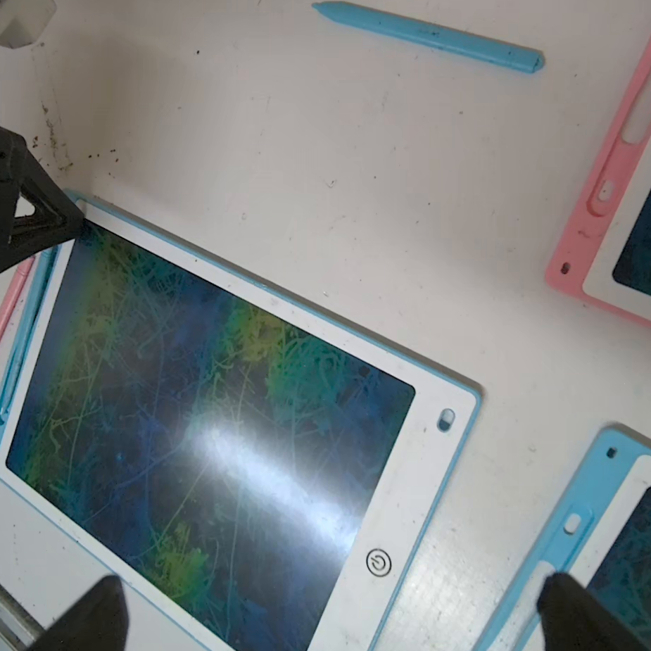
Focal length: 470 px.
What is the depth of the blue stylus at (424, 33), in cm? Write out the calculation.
Actual size: about 12.2 cm
Opposite edges: (312, 5), (542, 64)
Size in pixels = sqrt((542 - 312)^2 + (64 - 5)^2) = 237 px
Distance from the camera = focal length * actual size / size in pixels = 470 * 12.2 / 237 = 24.2 cm
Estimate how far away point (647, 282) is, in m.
0.200
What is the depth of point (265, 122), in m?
0.261
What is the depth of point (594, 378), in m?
0.208
